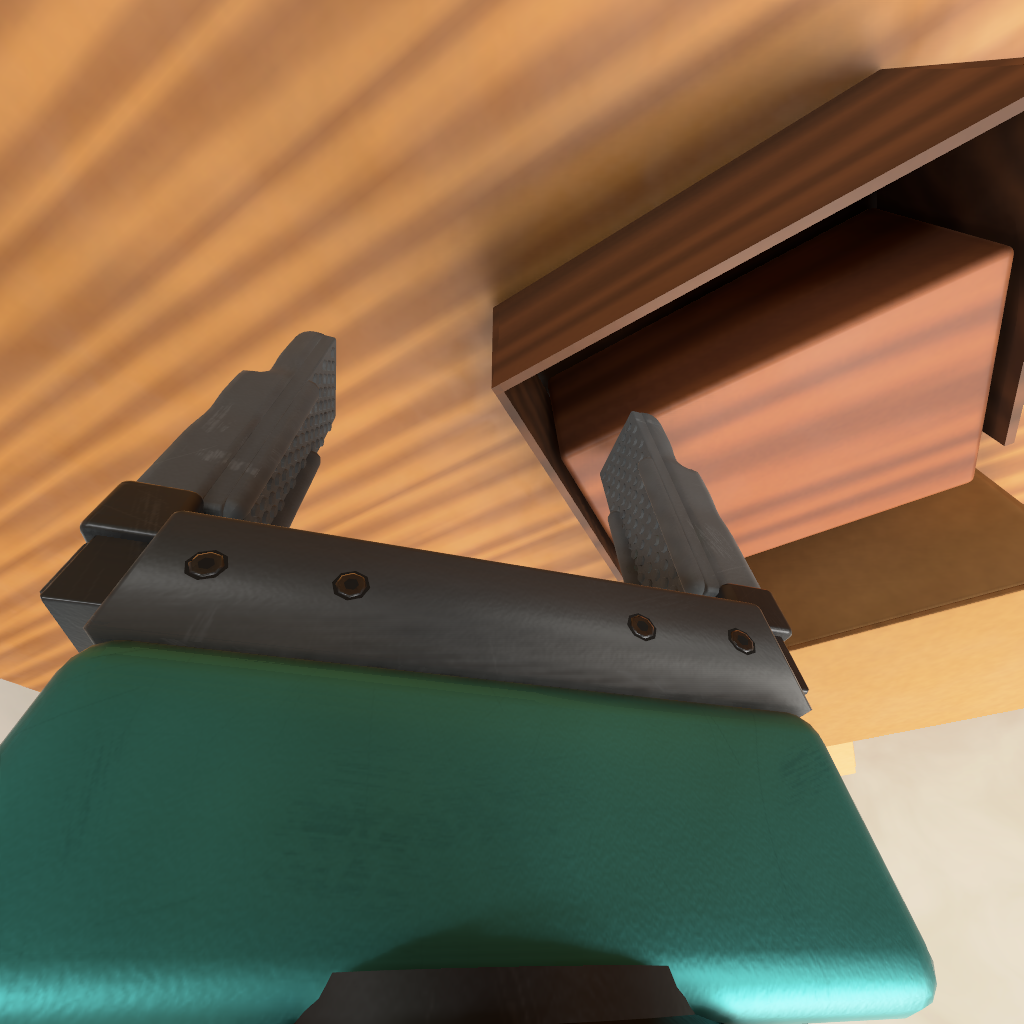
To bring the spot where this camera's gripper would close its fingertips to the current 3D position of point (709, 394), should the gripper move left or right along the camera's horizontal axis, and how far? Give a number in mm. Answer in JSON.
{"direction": "right", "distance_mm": 80}

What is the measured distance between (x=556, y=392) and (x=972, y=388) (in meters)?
0.15

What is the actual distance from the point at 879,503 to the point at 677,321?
0.393 feet

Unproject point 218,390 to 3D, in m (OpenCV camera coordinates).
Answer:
(-0.153, -0.063, 0.233)

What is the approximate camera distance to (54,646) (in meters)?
0.39

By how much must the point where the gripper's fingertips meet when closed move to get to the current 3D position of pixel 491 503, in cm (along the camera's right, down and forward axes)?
(-0.4, 2.7, 14.2)

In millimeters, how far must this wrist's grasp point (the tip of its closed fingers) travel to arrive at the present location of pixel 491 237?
92

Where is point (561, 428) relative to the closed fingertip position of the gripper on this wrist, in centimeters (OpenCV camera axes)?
(3.0, -0.2, 3.9)

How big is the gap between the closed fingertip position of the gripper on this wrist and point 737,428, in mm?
97

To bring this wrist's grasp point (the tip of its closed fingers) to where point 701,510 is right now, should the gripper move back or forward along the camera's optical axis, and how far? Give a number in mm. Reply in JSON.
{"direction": "back", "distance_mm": 35}

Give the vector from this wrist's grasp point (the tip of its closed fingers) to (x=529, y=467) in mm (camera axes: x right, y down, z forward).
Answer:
(20, 6, 123)

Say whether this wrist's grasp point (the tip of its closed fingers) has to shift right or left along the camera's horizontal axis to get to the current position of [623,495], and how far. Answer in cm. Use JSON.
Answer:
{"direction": "right", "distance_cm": 4.5}

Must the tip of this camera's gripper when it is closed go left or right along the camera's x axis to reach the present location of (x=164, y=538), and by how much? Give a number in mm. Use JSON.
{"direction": "left", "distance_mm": 36}

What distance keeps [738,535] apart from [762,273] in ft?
0.37

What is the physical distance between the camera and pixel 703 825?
0.162ft

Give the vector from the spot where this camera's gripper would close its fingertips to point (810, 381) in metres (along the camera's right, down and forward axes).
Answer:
(0.114, -0.013, 0.007)

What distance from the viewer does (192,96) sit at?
0.16m

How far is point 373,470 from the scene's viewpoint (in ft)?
0.89

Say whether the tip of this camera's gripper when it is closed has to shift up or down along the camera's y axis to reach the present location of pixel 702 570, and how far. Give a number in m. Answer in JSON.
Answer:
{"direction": "down", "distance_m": 0.046}

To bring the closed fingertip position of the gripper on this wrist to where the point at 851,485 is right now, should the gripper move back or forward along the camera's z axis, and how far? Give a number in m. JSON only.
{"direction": "forward", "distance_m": 0.040}
